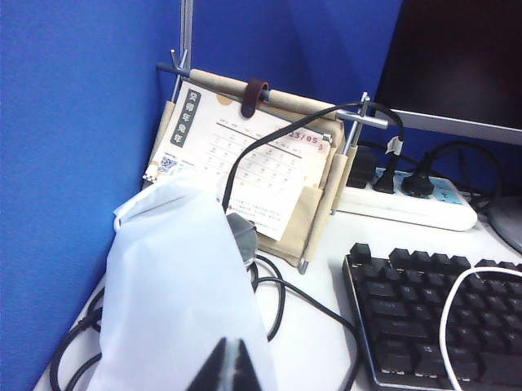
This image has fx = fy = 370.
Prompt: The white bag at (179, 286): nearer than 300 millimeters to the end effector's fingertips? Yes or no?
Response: Yes.

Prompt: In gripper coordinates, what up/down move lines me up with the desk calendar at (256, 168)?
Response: 74 millimeters down.

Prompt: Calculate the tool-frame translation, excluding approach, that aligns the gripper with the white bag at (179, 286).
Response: 49 millimeters left, 89 millimeters down.

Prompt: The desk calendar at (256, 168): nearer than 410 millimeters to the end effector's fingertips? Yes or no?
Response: Yes.

